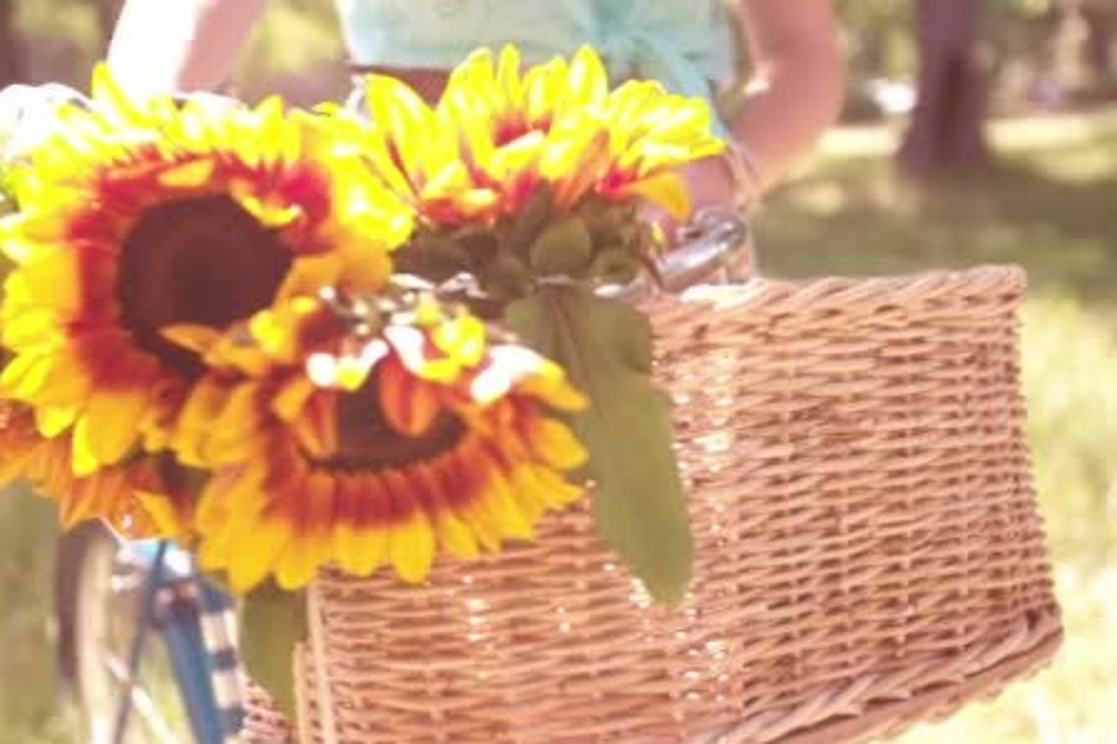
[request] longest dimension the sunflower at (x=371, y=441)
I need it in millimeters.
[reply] 140 millimeters
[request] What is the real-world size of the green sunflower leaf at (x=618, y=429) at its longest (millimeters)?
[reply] 123 millimeters
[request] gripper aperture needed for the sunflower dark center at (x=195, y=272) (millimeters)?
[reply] 61 millimeters
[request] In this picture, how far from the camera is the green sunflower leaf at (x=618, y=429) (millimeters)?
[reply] 1092 millimeters
